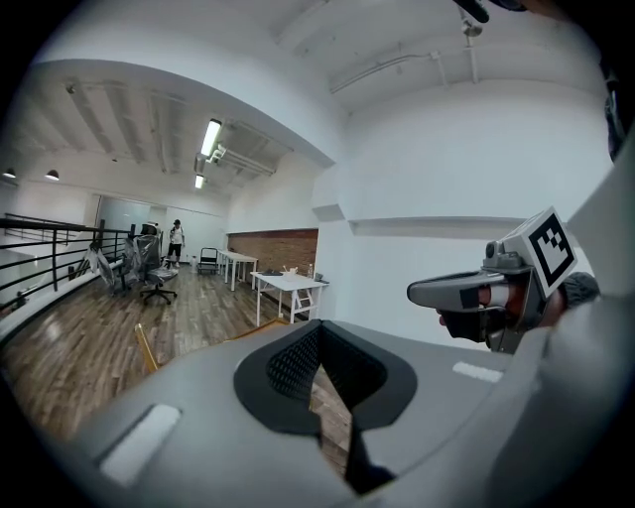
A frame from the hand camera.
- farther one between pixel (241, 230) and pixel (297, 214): pixel (241, 230)
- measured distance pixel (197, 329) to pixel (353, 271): 7 feet
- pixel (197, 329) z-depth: 5 feet
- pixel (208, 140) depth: 6 feet
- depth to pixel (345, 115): 5 feet
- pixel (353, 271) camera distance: 5 feet
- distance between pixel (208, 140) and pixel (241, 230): 8 feet
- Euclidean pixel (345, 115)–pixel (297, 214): 5 feet
